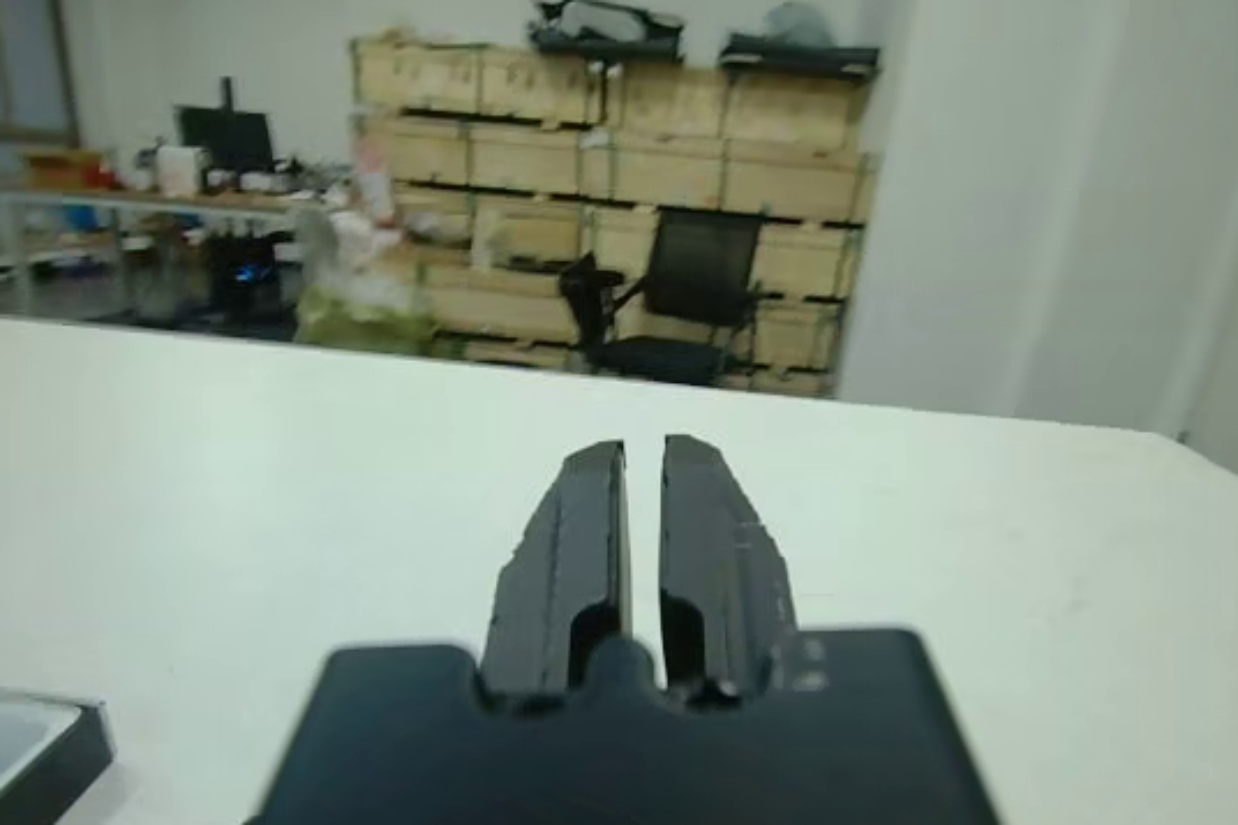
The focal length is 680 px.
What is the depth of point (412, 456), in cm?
44.9
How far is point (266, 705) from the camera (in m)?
0.228
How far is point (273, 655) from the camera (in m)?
0.253
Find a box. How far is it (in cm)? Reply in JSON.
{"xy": [784, 181], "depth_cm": 231.9}
